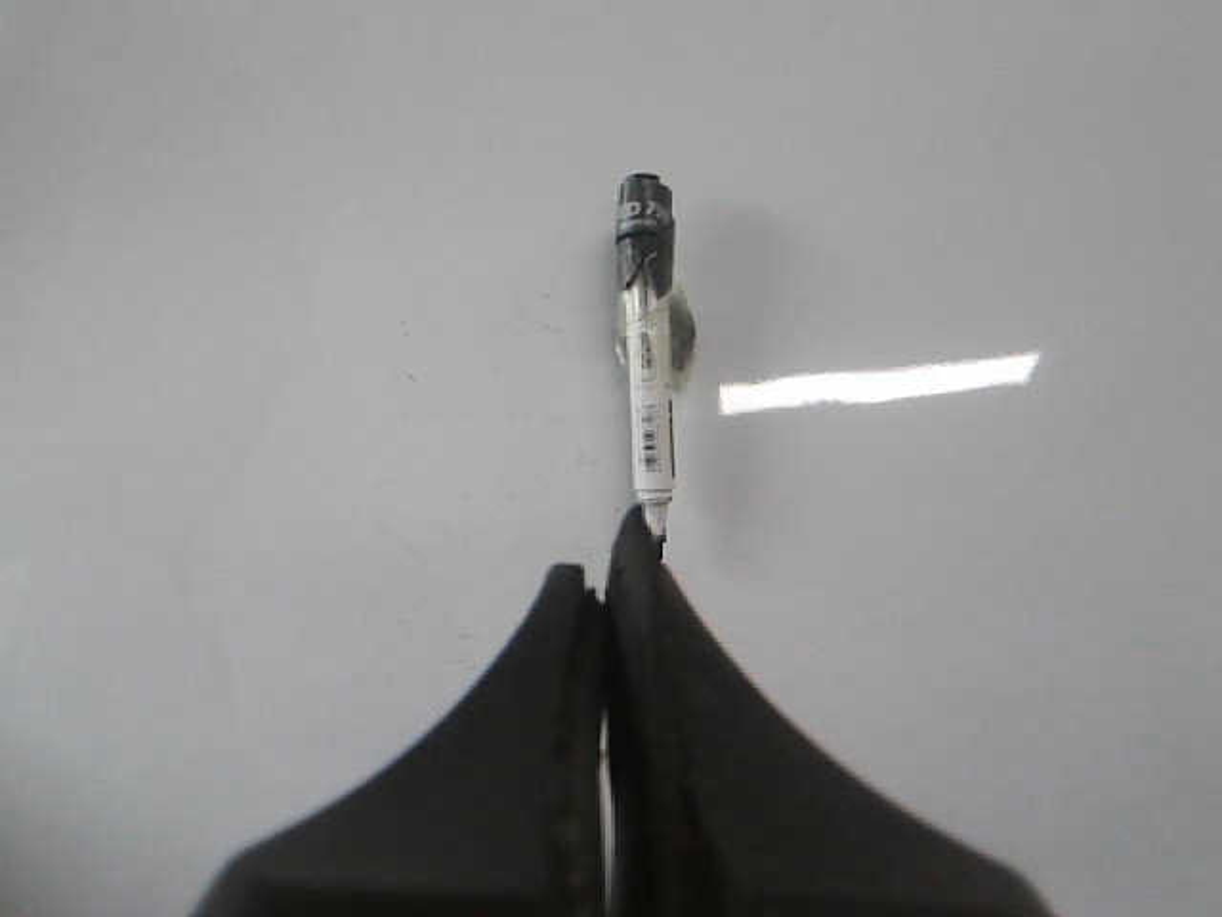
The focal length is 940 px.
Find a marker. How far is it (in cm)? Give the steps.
Position in the image: (642, 218)
Endpoints: (644, 174), (644, 518)
Apparent size = 518 − 174 = 344 px
True size ≈ 12.0 cm
Distance = focal length × true size / apparent size = 940 × 12.0 / 344 = 32.8 cm
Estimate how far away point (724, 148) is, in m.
0.353
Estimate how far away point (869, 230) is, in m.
0.349
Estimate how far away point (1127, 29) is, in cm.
34.8
